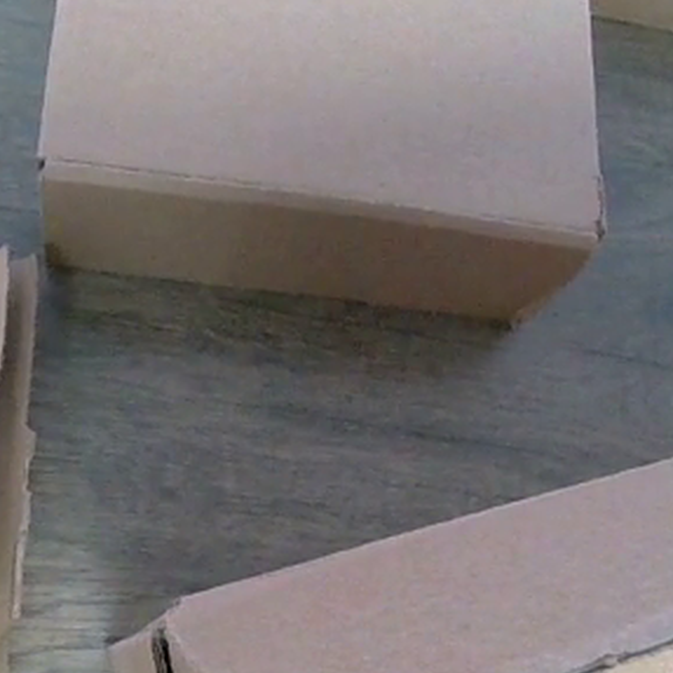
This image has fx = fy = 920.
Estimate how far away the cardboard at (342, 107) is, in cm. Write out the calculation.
Physical size ~ 18.2 cm
Opposite edges: (45, 107), (594, 107)
Apparent size = 594 - 45 = 549 px
Depth = focal length * physical size / apparent size = 920 * 18.2 / 549 = 30.5 cm
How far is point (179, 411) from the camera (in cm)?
32.7
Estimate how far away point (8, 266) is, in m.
0.28
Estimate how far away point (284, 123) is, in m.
0.29
